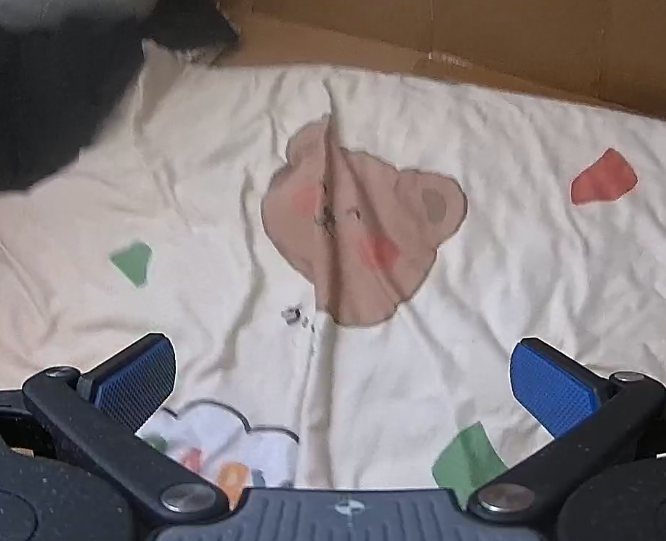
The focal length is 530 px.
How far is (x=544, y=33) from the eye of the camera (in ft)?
1.665

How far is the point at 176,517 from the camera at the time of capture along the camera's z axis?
57 millimetres

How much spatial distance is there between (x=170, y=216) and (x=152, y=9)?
1.118 ft

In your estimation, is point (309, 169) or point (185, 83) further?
point (185, 83)

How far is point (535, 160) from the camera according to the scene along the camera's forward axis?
0.476m

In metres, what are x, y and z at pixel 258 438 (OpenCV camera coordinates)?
(-0.053, 0.120, 0.373)

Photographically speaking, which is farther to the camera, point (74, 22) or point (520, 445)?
point (74, 22)

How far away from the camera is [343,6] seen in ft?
2.144

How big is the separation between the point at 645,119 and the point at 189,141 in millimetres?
475

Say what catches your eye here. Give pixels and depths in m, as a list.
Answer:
- printed bear (359,223): 0.464 m
- sheet (504,172): 0.475 m

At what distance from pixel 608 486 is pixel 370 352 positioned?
34.5 cm

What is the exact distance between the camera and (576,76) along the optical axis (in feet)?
1.708

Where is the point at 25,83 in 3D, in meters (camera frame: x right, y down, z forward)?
(-0.384, -0.221, 0.568)

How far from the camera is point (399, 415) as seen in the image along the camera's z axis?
37.0 centimetres

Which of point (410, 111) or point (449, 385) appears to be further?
point (410, 111)

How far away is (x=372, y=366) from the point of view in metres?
0.394

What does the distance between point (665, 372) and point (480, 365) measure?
5.62 inches

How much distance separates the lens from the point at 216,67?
2.213ft
